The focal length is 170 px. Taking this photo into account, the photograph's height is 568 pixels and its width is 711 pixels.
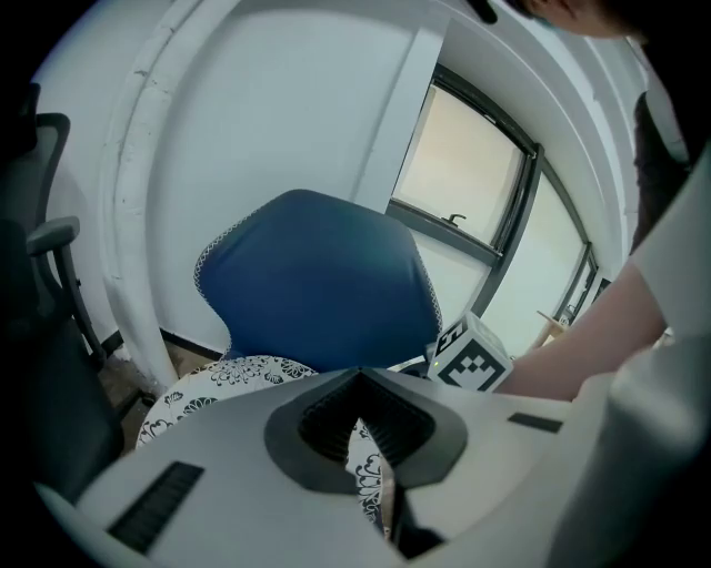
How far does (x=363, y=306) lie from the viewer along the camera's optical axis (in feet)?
1.031

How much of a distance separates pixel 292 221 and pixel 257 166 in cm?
29.2

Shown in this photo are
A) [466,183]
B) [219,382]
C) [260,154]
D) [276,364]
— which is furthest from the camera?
[466,183]

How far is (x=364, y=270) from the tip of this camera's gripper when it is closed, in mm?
211

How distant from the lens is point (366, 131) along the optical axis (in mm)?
373

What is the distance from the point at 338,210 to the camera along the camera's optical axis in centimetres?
30.6

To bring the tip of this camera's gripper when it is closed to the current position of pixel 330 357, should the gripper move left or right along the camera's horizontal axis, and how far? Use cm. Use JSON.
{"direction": "left", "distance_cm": 6.4}

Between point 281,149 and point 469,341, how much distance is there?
588mm

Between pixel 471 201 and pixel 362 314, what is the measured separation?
3.189 ft

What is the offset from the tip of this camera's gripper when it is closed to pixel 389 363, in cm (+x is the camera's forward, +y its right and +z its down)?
(24.4, 6.7, 12.6)

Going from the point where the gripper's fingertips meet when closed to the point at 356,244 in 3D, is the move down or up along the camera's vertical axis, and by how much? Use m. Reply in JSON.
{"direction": "up", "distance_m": 0.126}

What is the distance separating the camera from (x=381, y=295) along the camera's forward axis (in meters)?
0.312

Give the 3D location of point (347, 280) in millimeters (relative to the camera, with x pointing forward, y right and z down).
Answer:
(306, -16, -7)

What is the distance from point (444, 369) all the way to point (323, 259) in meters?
0.249

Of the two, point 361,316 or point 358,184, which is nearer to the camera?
point 361,316

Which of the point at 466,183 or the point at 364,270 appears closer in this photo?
the point at 364,270

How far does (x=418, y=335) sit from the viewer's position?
0.997ft

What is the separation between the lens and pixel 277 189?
417mm

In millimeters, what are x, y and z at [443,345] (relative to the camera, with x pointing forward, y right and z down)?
(178, 103, 73)

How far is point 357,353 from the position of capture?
343 millimetres

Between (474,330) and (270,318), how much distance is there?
334mm

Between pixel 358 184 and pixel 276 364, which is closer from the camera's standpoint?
pixel 276 364

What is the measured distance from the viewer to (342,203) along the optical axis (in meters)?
0.311

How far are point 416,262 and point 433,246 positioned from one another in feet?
2.078

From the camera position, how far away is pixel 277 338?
327 millimetres

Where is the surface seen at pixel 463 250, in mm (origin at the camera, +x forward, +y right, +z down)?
(841, 606, -191)

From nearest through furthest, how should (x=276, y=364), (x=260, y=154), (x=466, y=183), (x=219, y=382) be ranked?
(x=219, y=382)
(x=276, y=364)
(x=260, y=154)
(x=466, y=183)
